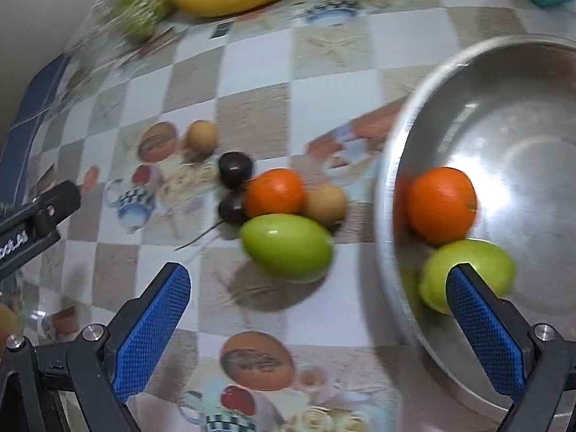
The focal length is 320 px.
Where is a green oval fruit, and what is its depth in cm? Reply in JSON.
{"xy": [290, 246], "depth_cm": 14.8}
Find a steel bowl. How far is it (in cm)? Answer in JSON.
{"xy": [569, 156], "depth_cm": 15.8}
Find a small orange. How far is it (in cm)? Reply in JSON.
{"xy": [441, 198], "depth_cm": 14.4}
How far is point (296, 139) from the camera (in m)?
0.217
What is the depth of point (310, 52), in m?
0.240
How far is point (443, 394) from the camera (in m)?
0.135
